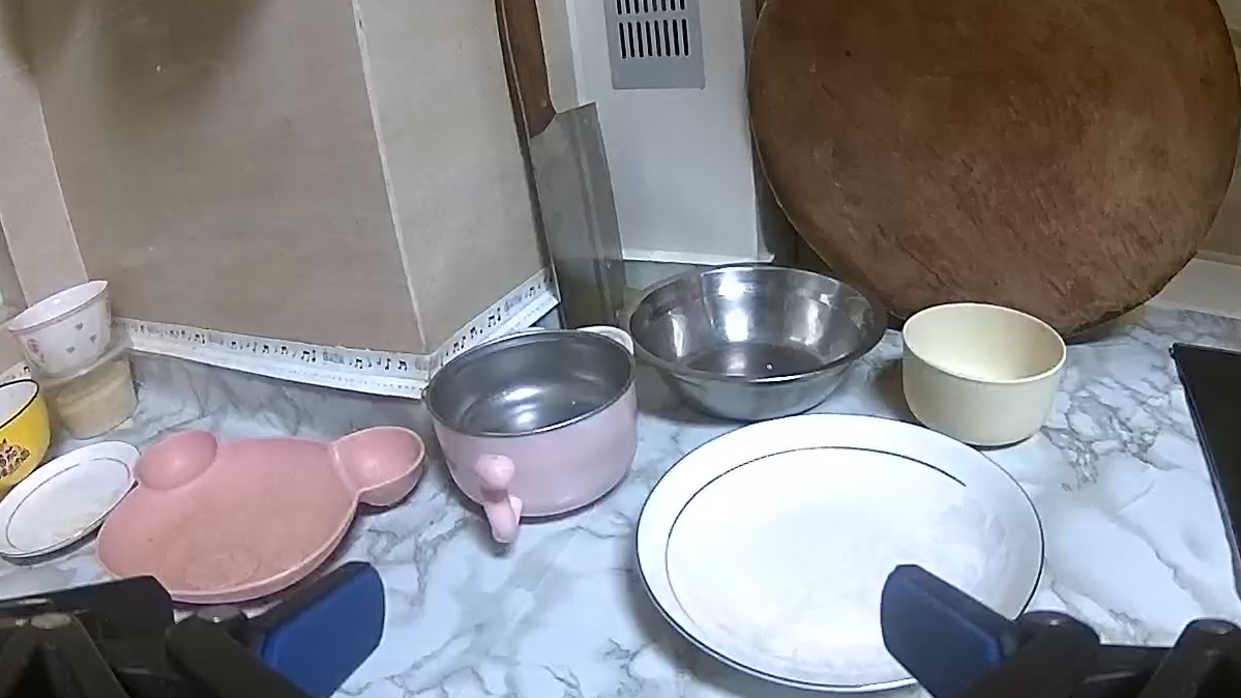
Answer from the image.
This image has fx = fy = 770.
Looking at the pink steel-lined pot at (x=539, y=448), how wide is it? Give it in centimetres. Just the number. 11.2
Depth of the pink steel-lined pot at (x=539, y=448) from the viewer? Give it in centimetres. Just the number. 40.2
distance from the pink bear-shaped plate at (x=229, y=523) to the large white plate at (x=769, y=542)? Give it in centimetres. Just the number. 34.8
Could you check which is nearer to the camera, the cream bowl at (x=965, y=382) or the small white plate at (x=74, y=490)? cream bowl
